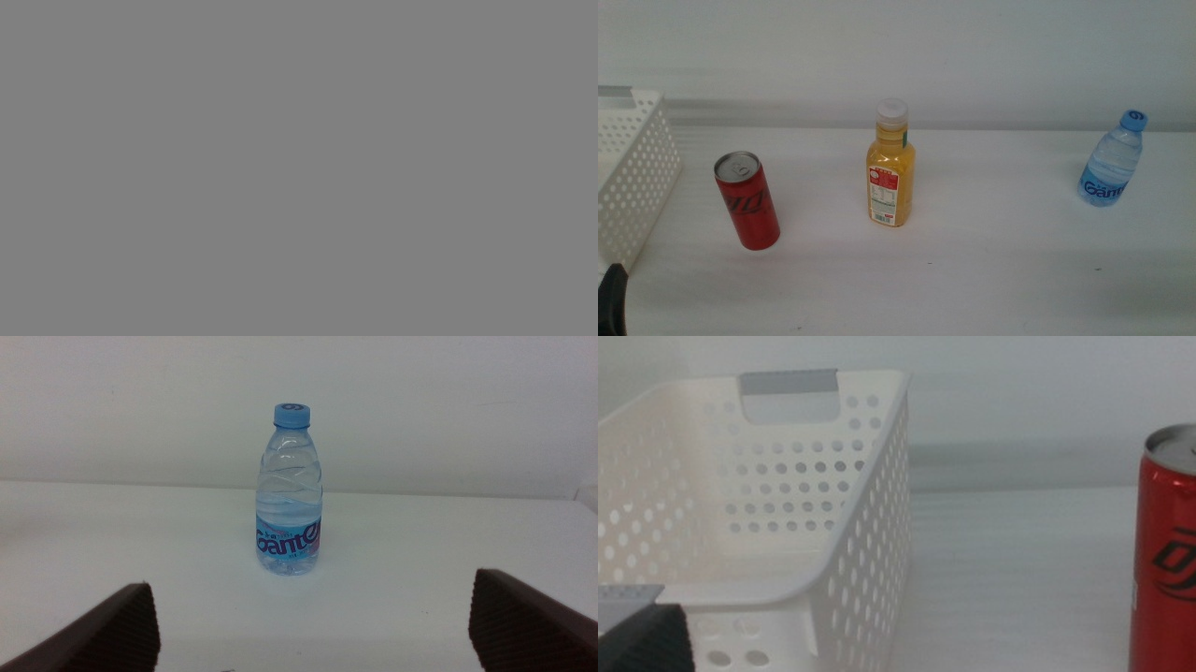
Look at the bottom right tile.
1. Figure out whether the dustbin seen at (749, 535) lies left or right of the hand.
left
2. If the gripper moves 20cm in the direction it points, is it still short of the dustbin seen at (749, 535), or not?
yes
